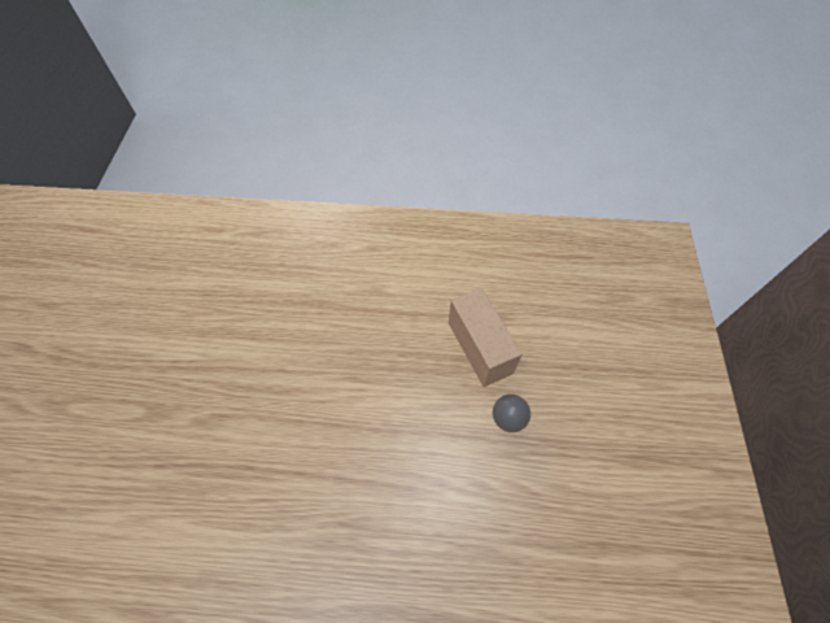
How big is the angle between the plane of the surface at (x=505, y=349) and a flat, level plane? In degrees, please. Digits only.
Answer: 0
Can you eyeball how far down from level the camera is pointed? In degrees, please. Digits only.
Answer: 61
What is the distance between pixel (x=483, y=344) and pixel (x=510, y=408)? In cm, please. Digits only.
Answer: 8
